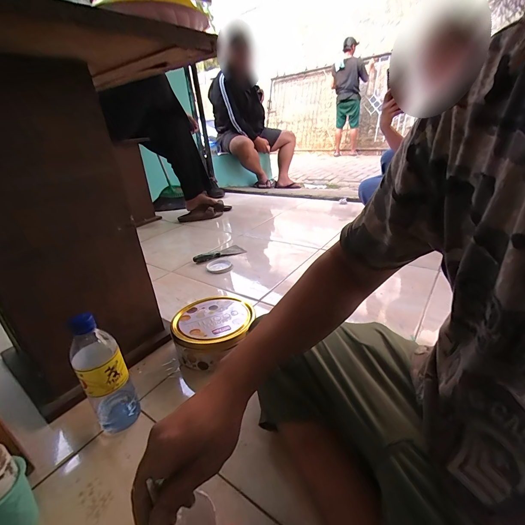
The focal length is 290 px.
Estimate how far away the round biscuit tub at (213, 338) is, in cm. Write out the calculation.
Edges: (251, 304), (184, 382)
Real size ≈ 23.1 cm
Size in pixels = √((251 - 184)² + (382 - 304)²) = 103 px
Depth = focal length · real size / size in pixels = 290 · 23.1 / 103 = 65.0 cm
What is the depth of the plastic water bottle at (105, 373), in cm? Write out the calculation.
Edges: (74, 316), (128, 428)
Real size ≈ 20.6 cm
Size in pixels = √((128 - 74)² + (428 - 316)²) = 124 px
Depth = focal length · real size / size in pixels = 290 · 20.6 / 124 = 48.2 cm
